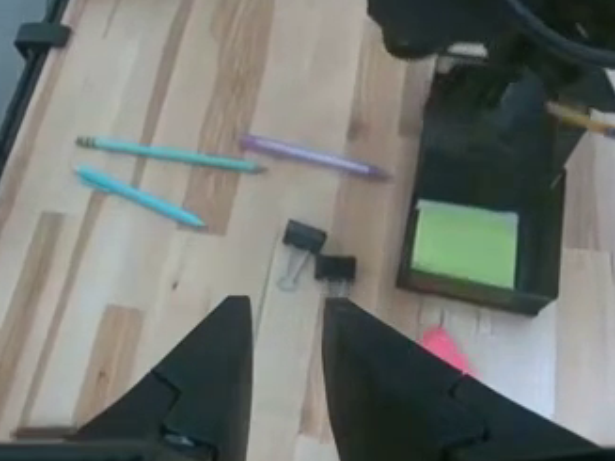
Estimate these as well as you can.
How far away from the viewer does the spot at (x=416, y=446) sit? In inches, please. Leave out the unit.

2.7

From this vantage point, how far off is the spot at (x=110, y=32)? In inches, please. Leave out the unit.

24.1

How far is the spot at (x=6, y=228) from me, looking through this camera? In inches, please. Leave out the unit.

21.0

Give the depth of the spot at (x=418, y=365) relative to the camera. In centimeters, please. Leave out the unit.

8.1

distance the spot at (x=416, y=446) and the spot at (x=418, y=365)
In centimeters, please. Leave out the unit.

1.4

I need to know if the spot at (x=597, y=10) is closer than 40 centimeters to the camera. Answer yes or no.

Yes.

